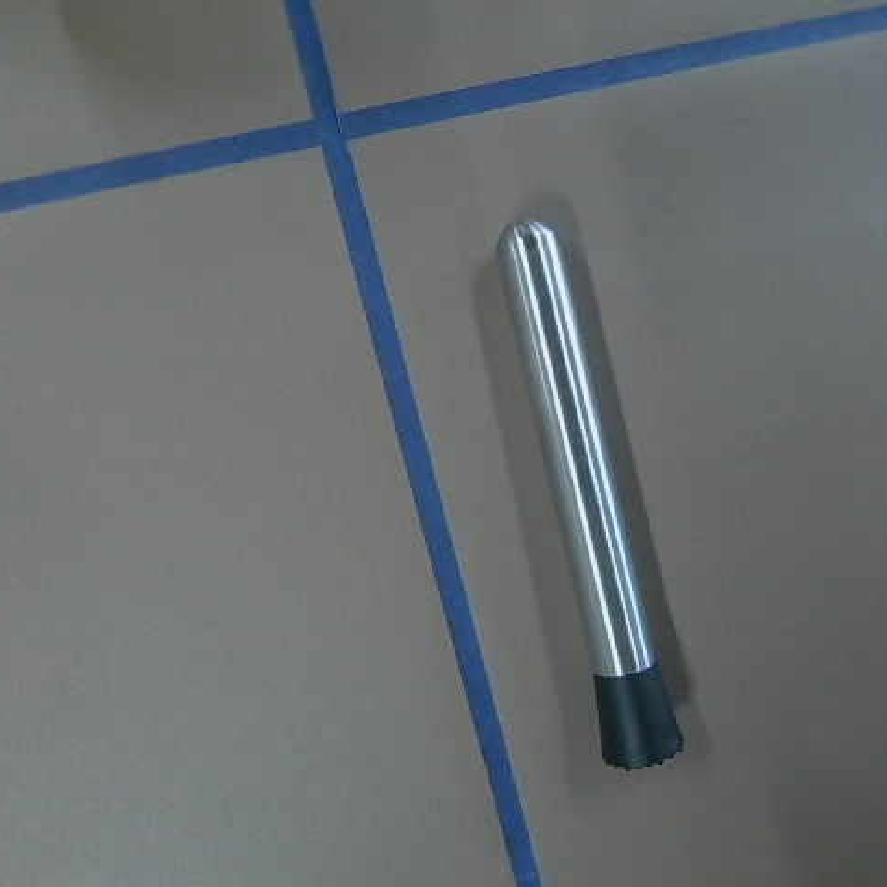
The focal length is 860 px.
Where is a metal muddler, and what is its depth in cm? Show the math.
Position in the image: (640, 729)
Edge pixels: (513, 225), (646, 763)
Size in the image = √((646 - 513)² + (763 - 225)²) = 554 px
Real size ≈ 20.6 cm
Distance from the camera = focal length × real size / size in the image = 860 × 20.6 / 554 = 32.0 cm
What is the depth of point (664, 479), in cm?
34.4
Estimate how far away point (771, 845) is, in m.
0.359
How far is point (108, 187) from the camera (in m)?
0.308
